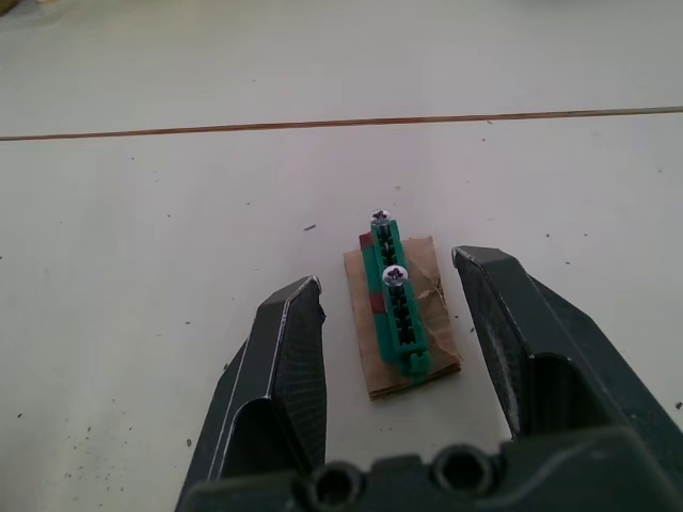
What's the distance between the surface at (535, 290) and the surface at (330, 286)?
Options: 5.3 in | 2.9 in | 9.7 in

2.9 in

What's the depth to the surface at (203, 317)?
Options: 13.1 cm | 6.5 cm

13.1 cm

